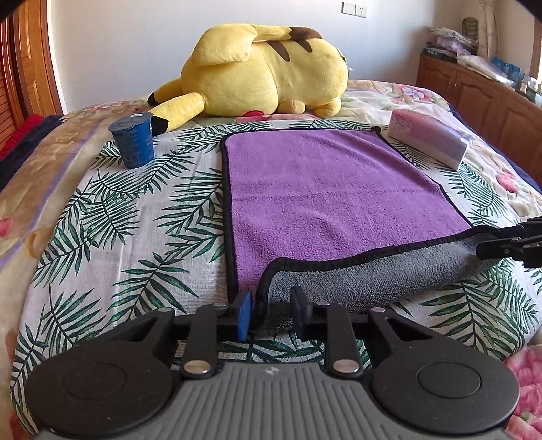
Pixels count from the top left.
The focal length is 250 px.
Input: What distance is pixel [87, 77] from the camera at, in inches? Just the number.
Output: 39.6
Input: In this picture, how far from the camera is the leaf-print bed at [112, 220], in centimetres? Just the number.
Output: 23.2
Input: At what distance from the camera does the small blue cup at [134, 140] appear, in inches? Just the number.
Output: 11.2
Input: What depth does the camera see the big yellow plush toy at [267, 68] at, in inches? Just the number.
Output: 17.6
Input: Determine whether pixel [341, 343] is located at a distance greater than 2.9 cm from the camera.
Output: Yes
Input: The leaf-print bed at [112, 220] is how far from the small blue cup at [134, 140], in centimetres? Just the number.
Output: 12.3
